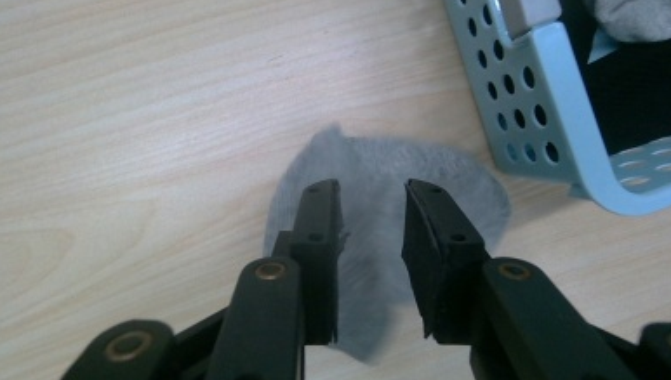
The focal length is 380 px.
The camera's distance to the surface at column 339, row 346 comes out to 198 mm.
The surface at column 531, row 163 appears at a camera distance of 162 mm.
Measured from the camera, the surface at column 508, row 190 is 200 mm away.
